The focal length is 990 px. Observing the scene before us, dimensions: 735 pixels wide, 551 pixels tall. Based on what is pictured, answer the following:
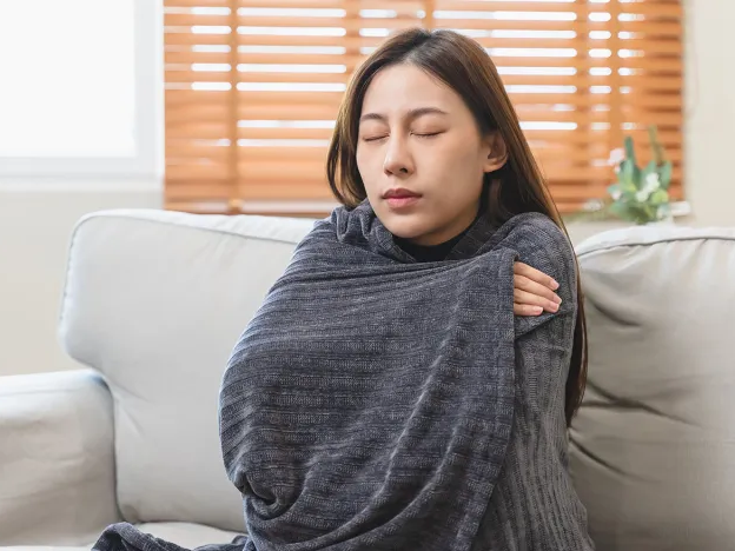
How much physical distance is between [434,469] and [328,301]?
28cm

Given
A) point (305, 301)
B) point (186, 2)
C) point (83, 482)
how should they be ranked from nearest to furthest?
point (305, 301) < point (83, 482) < point (186, 2)

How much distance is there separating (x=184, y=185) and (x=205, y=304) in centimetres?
100

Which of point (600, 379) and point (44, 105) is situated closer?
point (600, 379)

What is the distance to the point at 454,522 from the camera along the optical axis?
111cm

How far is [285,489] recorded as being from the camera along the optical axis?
45.7 inches

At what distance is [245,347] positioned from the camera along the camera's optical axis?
1.25m

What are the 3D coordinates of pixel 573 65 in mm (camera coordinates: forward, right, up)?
(2658, 554, 566)

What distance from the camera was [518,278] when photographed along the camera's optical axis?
118 cm

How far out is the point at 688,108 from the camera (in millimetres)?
2699

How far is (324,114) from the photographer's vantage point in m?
2.58

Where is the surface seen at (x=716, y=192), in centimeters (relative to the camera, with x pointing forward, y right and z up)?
(267, 95, 23)

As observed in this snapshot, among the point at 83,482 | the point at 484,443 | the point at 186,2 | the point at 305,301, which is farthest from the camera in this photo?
the point at 186,2

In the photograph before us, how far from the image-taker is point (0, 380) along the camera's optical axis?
1612mm

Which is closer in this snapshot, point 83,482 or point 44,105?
point 83,482

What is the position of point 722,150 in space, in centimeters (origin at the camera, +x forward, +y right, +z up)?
(267, 96, 34)

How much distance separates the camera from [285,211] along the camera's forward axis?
2.57 meters

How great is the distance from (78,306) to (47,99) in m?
1.23

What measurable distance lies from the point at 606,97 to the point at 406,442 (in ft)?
5.91

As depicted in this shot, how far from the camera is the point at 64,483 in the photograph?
1535mm

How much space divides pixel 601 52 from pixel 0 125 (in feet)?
5.38

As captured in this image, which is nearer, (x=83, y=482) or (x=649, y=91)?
(x=83, y=482)

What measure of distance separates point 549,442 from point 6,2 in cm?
212
